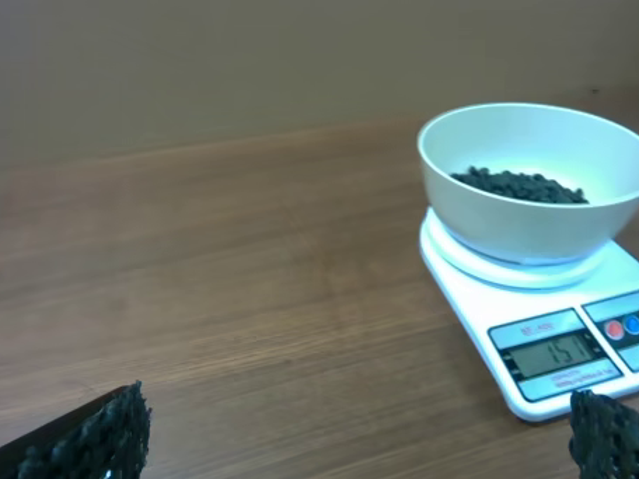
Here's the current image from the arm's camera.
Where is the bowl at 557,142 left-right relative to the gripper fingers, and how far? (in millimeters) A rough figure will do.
160 mm to the right.
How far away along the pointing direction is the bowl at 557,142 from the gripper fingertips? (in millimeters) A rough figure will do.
322 mm.
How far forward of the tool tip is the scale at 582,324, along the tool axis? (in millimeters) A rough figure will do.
180 mm.
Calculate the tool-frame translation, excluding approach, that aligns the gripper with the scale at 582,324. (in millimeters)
141 mm to the right and 103 mm down.
